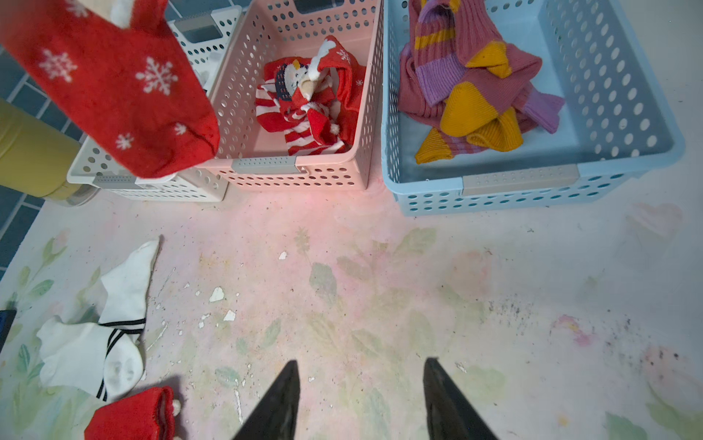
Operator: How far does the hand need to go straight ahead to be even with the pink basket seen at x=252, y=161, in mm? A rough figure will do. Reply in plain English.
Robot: 211 mm in the pointing direction.
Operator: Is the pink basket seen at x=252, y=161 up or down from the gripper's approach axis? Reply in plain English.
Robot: In the gripper frame, the vertical direction toward the pink basket seen at x=252, y=161 is up.
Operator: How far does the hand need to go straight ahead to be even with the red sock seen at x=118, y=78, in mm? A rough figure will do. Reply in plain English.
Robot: 123 mm in the pointing direction.
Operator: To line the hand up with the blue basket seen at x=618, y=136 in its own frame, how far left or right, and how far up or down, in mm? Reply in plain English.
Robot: It's 238 mm to the right and 57 mm up in the gripper's frame.
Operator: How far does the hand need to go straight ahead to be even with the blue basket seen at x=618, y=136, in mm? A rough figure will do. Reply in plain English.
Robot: 173 mm in the pointing direction.
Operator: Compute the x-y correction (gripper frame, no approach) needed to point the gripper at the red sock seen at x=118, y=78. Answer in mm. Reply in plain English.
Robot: Aligning the claw with the red sock seen at x=118, y=78 in the end effector's frame takes 157 mm to the left and 97 mm up.
